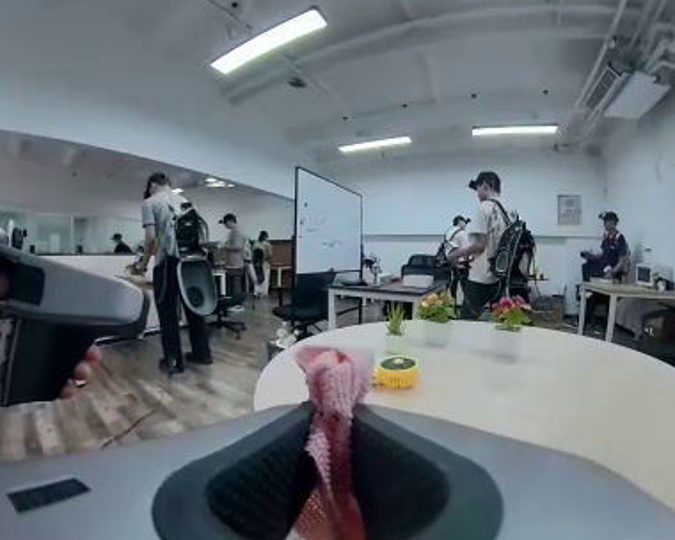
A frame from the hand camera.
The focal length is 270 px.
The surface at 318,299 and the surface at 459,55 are 3.53 m apart.
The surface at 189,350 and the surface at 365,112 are 4.50 m apart.
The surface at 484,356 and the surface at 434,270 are 2.51 m apart.
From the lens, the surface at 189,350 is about 2.57 m away.
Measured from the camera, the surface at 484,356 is 0.65 m away.
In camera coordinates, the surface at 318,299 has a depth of 2.80 m.
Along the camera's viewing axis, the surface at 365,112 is 4.30 m out.
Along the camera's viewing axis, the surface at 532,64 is 2.56 m out.
